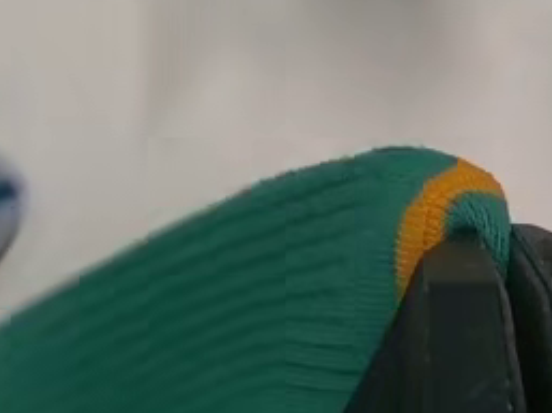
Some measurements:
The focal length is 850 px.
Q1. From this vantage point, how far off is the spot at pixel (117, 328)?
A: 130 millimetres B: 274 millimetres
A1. A

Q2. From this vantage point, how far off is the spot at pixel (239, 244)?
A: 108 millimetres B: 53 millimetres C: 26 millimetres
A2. A

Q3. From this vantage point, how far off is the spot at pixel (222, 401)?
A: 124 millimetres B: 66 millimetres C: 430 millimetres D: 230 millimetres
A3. A

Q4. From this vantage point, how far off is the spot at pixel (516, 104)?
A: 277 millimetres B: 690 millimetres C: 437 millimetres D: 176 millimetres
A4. A

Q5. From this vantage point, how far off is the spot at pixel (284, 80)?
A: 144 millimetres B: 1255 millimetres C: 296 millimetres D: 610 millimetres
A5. C

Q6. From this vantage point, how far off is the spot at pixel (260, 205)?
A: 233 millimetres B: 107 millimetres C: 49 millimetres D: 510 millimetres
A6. B

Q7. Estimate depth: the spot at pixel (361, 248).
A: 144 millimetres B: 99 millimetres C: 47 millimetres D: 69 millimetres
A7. B

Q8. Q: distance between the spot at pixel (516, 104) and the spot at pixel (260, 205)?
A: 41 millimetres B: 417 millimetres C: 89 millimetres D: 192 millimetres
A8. D

